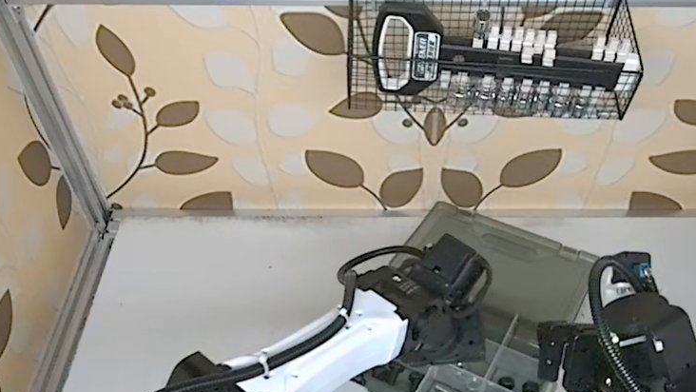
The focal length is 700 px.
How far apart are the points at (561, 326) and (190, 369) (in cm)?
36.4
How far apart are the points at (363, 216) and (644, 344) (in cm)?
74.4
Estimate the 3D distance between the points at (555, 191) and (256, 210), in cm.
53.3
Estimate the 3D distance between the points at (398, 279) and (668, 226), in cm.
72.8
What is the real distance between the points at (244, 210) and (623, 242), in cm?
66.3
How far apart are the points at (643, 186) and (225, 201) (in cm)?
73.5
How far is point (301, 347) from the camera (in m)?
0.57
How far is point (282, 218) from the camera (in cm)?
122.9
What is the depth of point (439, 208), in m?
1.24
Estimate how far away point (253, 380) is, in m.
0.53
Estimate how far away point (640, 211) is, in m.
1.26
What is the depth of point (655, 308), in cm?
57.4
